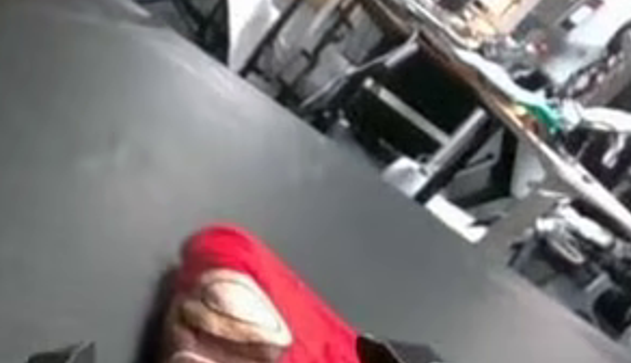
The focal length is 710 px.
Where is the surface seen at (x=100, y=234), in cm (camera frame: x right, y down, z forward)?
(-8.8, 2.2, 28.2)

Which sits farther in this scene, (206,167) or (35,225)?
(206,167)

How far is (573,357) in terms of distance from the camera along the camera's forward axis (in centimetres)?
61.9

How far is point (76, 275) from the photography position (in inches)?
9.91

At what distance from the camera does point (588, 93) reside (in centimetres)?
296.6

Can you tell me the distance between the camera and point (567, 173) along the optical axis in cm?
167.6

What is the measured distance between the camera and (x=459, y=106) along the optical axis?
4147 mm

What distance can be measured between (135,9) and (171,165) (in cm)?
19.7

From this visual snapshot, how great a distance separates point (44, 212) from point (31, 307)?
0.05 metres

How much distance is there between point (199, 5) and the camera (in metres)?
3.65

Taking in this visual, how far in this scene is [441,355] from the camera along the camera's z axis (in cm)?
44.0

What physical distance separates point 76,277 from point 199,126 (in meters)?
0.20

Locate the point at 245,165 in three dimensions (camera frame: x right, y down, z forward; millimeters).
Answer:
(-46, -10, 448)

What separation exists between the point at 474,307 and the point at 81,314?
36.6cm

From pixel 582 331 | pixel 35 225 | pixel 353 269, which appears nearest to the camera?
pixel 35 225

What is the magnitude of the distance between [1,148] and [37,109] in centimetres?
4.8

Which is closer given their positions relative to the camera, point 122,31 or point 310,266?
point 310,266

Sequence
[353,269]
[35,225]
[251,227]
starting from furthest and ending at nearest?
[353,269], [251,227], [35,225]

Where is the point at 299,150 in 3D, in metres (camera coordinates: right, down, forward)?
(-0.014, -0.023, 0.539)

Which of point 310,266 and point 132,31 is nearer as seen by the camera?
point 310,266

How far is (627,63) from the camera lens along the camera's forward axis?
2821mm

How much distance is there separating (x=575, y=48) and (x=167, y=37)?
263.8 cm

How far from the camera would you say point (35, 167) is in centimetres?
28.4
